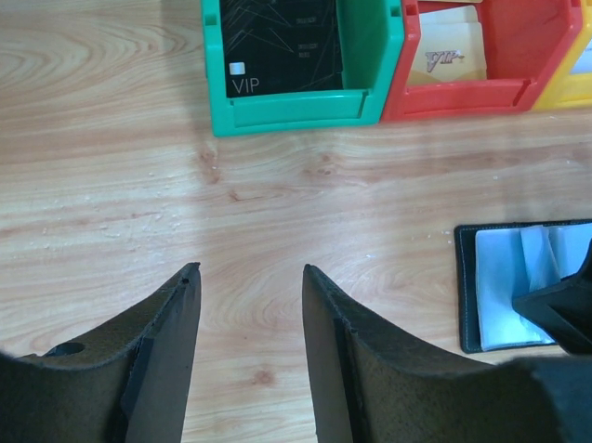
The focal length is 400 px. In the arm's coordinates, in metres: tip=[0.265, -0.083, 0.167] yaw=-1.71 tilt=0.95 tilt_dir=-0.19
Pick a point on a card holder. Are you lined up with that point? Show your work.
Card holder: at (563, 238)
Where the gripper would land if lowered vertically: (233, 258)
Error right in the image ≈ 0.271 m
Error up in the image ≈ 0.020 m
Image right, in the arm's axes = (cos(yaw), sin(yaw)) = (cos(-1.71), sin(-1.71)) = (-0.139, -0.990)
Image up, in the arm's axes = (-sin(yaw), cos(yaw)) = (0.990, -0.139)
Move = error right * image right + error up * image up = 0.271 * (-0.139, -0.990) + 0.020 * (0.990, -0.139) = (-0.018, -0.271) m
New position = tip + move = (0.265, -0.083) + (-0.018, -0.271) = (0.247, -0.354) m
Distance to move = sqrt((-0.018)^2 + (-0.271)^2) = 0.272 m
Lined up (within 0.02 m)? 0.272 >= 0.02, so no
